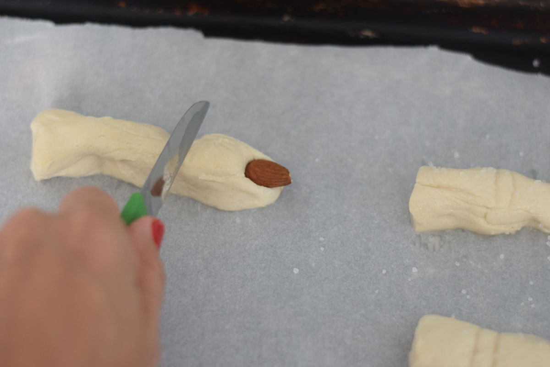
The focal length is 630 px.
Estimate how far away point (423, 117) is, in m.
0.33
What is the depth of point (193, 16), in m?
0.37
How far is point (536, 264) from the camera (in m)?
0.29
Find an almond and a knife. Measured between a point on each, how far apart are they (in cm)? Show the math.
Almond: at (267, 173), depth ≈ 29.8 cm
Knife: at (165, 165), depth ≈ 26.7 cm
Offset across the image ≈ 4.3 cm
Depth offset = 29.8 − 26.7 = 3.1 cm
Total distance = √(offset across the image² + depth offset²) = √(4.3² + 3.1²) = 5.3 cm
